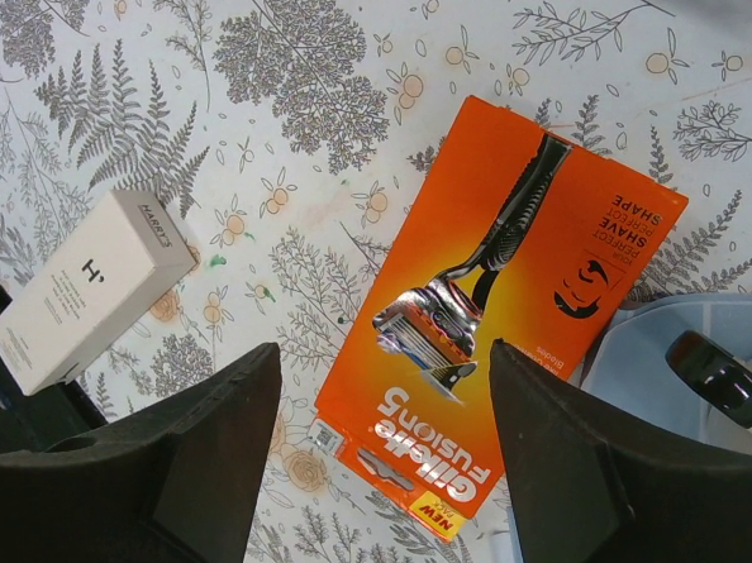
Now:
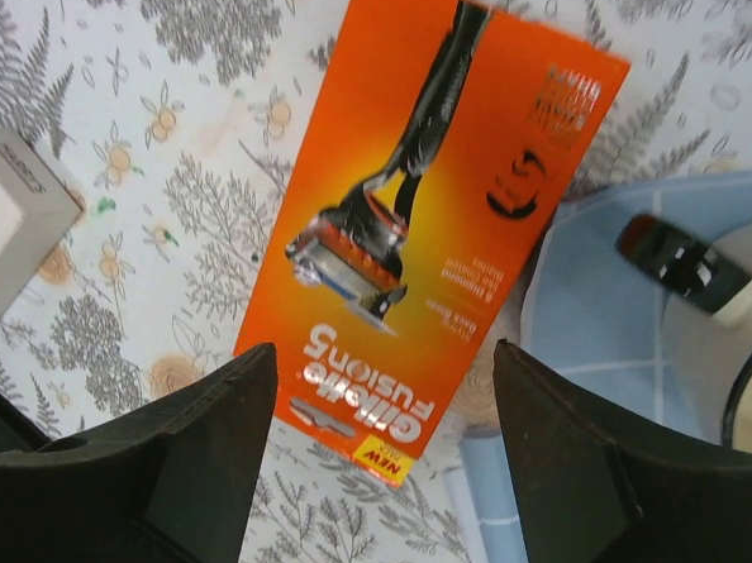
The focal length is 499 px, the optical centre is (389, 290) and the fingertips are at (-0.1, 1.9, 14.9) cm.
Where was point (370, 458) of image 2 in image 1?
[425, 512]
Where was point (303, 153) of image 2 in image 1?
[398, 241]
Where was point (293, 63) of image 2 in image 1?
[394, 163]
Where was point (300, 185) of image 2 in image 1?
[392, 268]
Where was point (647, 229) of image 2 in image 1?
[694, 348]
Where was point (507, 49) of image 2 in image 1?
[581, 176]
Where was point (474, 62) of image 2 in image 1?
[552, 184]
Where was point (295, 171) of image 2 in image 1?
[389, 255]
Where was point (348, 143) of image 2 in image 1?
[438, 238]
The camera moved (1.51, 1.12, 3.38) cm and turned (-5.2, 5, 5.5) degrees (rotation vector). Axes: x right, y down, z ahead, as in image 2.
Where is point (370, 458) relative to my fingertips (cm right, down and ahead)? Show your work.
In image 1: (425, 512)
Lens distortion: small
Corrected for the turn = (425, 512) rotated by (5.2, -5, -5.5) degrees = (399, 457)
Shift in x = 399 - 370 = 29 px
Pixels from centre = 399 - 389 = 10 px
Depth = (focal length × move right - pixels from centre × move ahead) / shift = (499 × 1.51 - 10 × 3.38) / 29 = (753.49 - 33.8) / 29 = 719.69 / 29 = 24.8 cm
Right of the camera = (x - centre x) × depth / focal length = (370 - 389) × 24.8 / 499 = -0.9 cm
Down from the camera = (y - centre y) × depth / focal length = (458 - 290) × 24.8 / 499 = 8.3 cm
From the fingertips = (right, down, depth) - fingertips = (-0.9, 8.3, 24.8) - (-0.1, 1.9, 14.9) = (-0.8, 6.4, 9.9) cm
Between the fingers? no
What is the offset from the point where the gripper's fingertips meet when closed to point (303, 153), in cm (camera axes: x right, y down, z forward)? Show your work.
In image 1: (398, 241)
Lens distortion: small
Corrected for the turn = (398, 241) rotated by (5.2, -5, -5.5) degrees = (347, 196)
Shift in x = 347 - 303 = 44 px
Pixels from centre = 347 - 389 = -42 px
Depth = (focal length × move right - pixels from centre × move ahead) / shift = (499 × 1.51 - (-42) × 3.38) / 44 = (753.49 - (-141.96)) / 44 = 895.45 / 44 = 20.4 cm
Right of the camera = (x - centre x) × depth / focal length = (303 - 389) × 20.4 / 499 = -3.5 cm
Down from the camera = (y - centre y) × depth / focal length = (153 - 290) × 20.4 / 499 = -5.6 cm
From the fingertips = (right, down, depth) - fingertips = (-3.5, -5.6, 20.4) - (-0.1, 1.9, 14.9) = (-3.4, -7.5, 5.5) cm
Between the fingers? no
